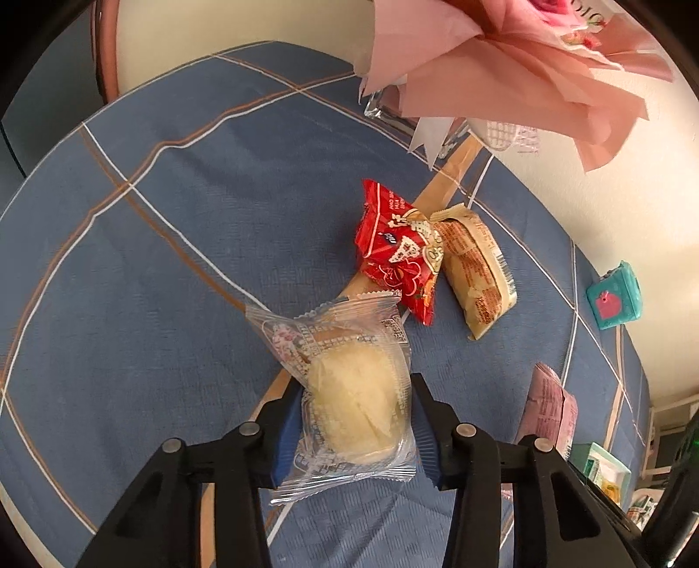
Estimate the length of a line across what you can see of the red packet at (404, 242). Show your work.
Real span: about 5.1 cm
Opposite edges: (373, 280), (426, 217)
Span in pixels = sqrt((426 - 373)^2 + (280 - 217)^2) = 82 px
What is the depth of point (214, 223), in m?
0.155
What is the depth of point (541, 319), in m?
0.226
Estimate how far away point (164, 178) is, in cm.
15.2
